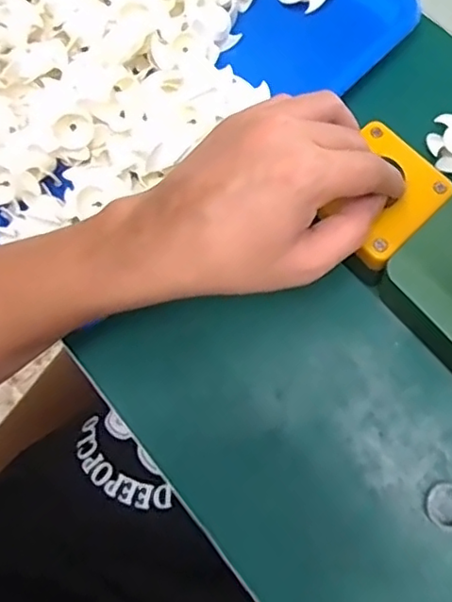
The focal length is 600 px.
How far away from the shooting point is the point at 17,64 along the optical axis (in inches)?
15.55

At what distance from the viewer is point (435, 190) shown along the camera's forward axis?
13.19 inches

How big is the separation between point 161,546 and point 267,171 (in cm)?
36.4

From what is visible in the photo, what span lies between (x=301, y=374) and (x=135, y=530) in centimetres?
23.1

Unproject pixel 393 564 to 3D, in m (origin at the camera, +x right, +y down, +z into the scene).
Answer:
(0.093, 0.137, 0.358)

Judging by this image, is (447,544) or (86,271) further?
(447,544)

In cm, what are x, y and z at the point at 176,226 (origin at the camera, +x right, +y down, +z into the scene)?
(-2.1, -3.5, 27.7)

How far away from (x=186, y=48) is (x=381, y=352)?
0.244 meters

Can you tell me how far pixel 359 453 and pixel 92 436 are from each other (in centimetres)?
27.8

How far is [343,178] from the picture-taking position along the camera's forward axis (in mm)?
266

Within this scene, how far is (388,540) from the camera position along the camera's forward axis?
1.182 feet

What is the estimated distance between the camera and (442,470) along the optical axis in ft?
1.183

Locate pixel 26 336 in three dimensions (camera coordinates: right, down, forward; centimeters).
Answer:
(-9.4, 1.3, 31.8)

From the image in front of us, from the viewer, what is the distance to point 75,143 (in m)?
0.397

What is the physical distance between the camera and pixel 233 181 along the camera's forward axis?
0.271 metres

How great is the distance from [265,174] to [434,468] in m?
0.206

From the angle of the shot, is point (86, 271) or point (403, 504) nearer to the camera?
point (86, 271)

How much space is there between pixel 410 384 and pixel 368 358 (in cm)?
2.9

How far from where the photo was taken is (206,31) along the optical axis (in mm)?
403

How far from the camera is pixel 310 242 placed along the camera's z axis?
288 mm
